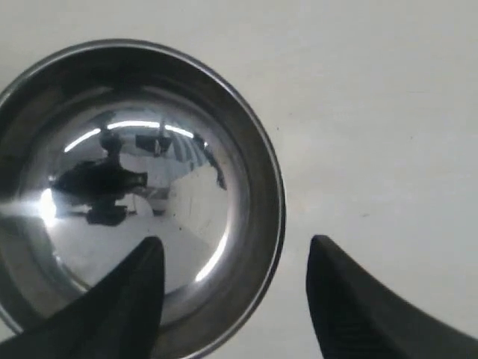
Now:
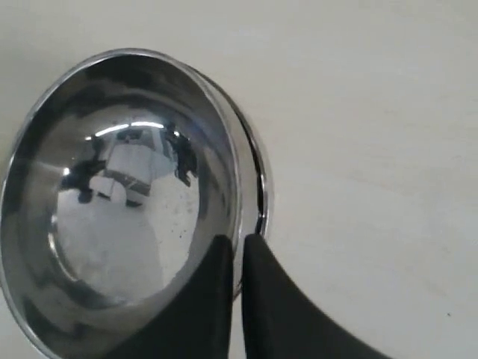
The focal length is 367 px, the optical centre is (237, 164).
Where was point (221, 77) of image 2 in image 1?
out of view
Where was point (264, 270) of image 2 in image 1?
on the gripper
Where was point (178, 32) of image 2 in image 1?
out of view
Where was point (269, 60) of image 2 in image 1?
out of view
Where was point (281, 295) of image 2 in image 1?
on the gripper
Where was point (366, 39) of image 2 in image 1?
out of view
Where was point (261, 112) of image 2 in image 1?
out of view
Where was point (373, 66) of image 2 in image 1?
out of view
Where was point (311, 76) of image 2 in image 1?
out of view
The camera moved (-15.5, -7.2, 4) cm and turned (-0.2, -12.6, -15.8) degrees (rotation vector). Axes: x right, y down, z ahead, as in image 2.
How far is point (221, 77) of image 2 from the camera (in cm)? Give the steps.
Match in image 1: out of view, so can't triangulate
Depth ≈ 23.7 cm
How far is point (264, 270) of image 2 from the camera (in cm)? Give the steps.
Match in image 1: it moves with the camera, so can't triangulate
Depth ≈ 9.2 cm
